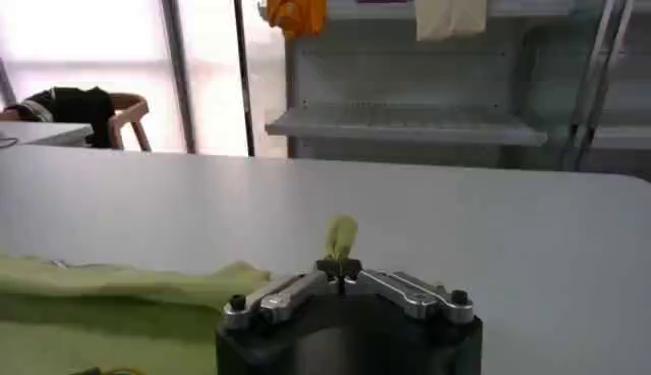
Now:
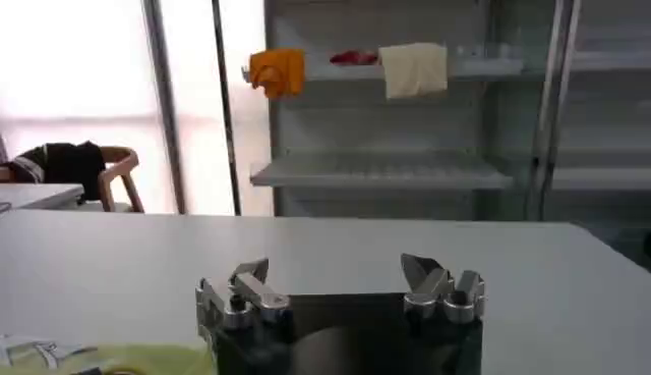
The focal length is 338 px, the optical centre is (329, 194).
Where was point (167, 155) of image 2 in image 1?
[178, 103]
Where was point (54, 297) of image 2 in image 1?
[58, 230]
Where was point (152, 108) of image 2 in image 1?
[162, 53]
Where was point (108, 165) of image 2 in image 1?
[118, 111]
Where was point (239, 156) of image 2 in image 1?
[254, 106]
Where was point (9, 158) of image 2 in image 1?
[17, 101]
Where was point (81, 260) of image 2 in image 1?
[88, 195]
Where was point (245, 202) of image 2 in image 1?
[260, 150]
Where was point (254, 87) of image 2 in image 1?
[272, 26]
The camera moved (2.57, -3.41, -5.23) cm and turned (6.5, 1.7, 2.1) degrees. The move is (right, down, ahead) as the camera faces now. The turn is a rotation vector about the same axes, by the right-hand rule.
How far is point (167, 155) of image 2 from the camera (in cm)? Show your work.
Same point in image 1: (178, 103)
Lens distortion: small
Corrected for the turn = (178, 103) rotated by (-6.5, -1.7, -2.1) degrees = (167, 148)
Parallax in y = 148 − 155 = -7 px, too small to triangulate
Estimated depth ≈ 194.3 cm
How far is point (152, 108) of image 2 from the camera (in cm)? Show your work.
Same point in image 1: (162, 53)
Lens distortion: small
Corrected for the turn = (162, 53) rotated by (-6.5, -1.7, -2.1) degrees = (152, 101)
Parallax in y = 101 − 108 = -7 px, too small to triangulate
Estimated depth ≈ 190.7 cm
